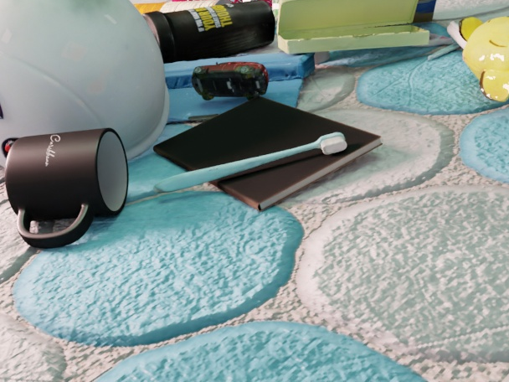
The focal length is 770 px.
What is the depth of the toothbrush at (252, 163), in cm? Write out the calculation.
Edge pixels: (154, 187), (346, 140)
True span across the view ≈ 17.9 cm
Span in the image = √((346 − 154)² + (187 − 140)²) = 198 px
Distance from the camera = focal length × true span ÷ span in the image = 770 × 17.9 ÷ 198 = 69.6 cm
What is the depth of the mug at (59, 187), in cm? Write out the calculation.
Edge pixels: (5, 184), (128, 184)
True span across the view ≈ 11.0 cm
Span in the image = 128 − 5 = 123 px
Distance from the camera = focal length × true span ÷ span in the image = 770 × 11.0 ÷ 123 = 68.9 cm
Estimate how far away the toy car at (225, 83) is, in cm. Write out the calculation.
Edge pixels: (191, 82), (269, 79)
True span across the view ≈ 9.1 cm
Span in the image = √((269 − 191)² + (82 − 79)²) = 78 px
Distance from the camera = focal length × true span ÷ span in the image = 770 × 9.1 ÷ 78 = 89.8 cm
